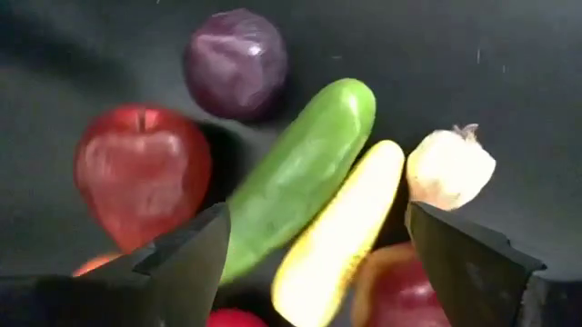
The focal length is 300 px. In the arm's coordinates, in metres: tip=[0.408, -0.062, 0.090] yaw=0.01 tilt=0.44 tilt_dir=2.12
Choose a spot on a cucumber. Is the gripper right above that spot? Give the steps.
Cucumber: pixel (289, 185)
Spot straight below the gripper: (339, 197)
Gap right in the image ≈ -0.027 m
Gap up in the image ≈ 0.007 m
Image right, in the arm's axes = (cos(yaw), sin(yaw)) = (cos(0.01), sin(0.01)) = (1.000, 0.010)
Image up, in the arm's axes = (-sin(yaw), cos(yaw)) = (-0.010, 1.000)
Move = gap right × image right + gap up × image up = -0.027 × (1.000, 0.010) + 0.007 × (-0.010, 1.000) = (-0.027, 0.007) m
Target = tip + move = (0.408, -0.062) + (-0.027, 0.007) = (0.381, -0.055) m
Distance to move = √((-0.027)² + 0.007²) = 0.028 m
Lined up (within 0.02 m)? 0.028 ≥ 0.02, so no
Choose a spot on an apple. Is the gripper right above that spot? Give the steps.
Apple: pixel (142, 158)
Spot straight below the gripper: (339, 197)
Gap right in the image ≈ -0.102 m
Gap up in the image ≈ 0.023 m
Image right, in the arm's axes = (cos(yaw), sin(yaw)) = (cos(0.01), sin(0.01)) = (1.000, 0.010)
Image up, in the arm's axes = (-sin(yaw), cos(yaw)) = (-0.010, 1.000)
Move = gap right × image right + gap up × image up = -0.102 × (1.000, 0.010) + 0.023 × (-0.010, 1.000) = (-0.102, 0.022) m
Target = tip + move = (0.408, -0.062) + (-0.102, 0.022) = (0.306, -0.040) m
Distance to move = √((-0.102)² + 0.022²) = 0.104 m
Lined up (within 0.02 m)? 0.104 ≥ 0.02, so no
